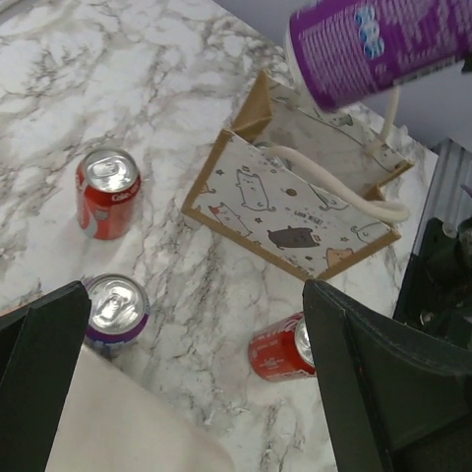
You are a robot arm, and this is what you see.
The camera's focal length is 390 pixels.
How far in the gripper's pointing direction does the purple Fanta can located at (351, 48) lie beyond the fingertips? Give it in centimetres. Tell me briefly. -> 12.3cm in the pointing direction.
Find the depth of the tan bag located at (260, 201). Give it in centimetres. Tell me briefly. -> Looks like 45.6cm.
left or right of the gripper, the purple Fanta can located at (351, 48)? Tell me briefly. -> Easy: right.
lateral delta fingertips to the tan bag located at (260, 201)
Give it in centimetres. Tell me briefly. -> Looks like 6.4cm to the right.
